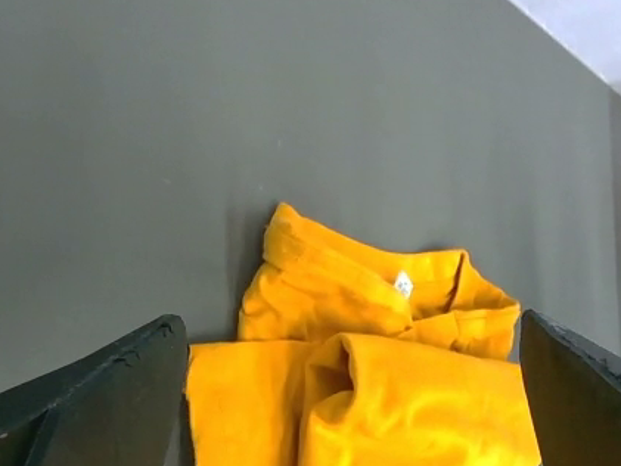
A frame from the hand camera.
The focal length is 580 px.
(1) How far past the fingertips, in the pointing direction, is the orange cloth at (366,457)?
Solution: 0.6 centimetres
